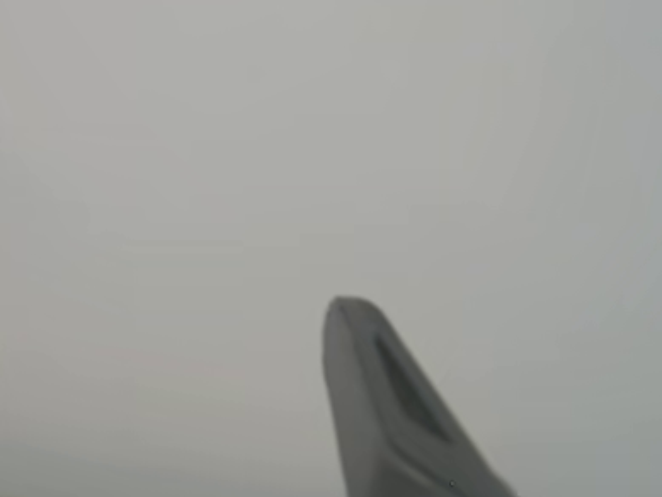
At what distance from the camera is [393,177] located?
0.49 metres

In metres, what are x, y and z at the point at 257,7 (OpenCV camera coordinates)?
(-0.039, -0.133, 0.464)

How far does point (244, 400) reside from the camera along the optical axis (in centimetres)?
55.0

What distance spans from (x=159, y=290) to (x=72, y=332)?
0.07 meters

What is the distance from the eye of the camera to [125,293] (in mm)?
538

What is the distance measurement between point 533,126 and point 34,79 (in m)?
0.29

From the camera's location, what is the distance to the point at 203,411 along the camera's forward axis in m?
0.56

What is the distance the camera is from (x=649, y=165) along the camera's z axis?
466mm

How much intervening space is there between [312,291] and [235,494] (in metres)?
0.16

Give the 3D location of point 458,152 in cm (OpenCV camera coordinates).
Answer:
(6.6, -5.2, 47.7)

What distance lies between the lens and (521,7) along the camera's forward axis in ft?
1.47

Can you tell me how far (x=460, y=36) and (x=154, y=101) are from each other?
17.3 centimetres

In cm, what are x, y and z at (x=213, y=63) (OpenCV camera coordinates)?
(-6.6, -10.5, 47.8)

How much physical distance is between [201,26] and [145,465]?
0.30 m

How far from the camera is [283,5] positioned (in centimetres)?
46.2

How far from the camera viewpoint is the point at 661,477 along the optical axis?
0.52m

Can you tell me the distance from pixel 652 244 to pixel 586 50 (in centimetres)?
10.6

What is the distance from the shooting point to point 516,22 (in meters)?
0.45
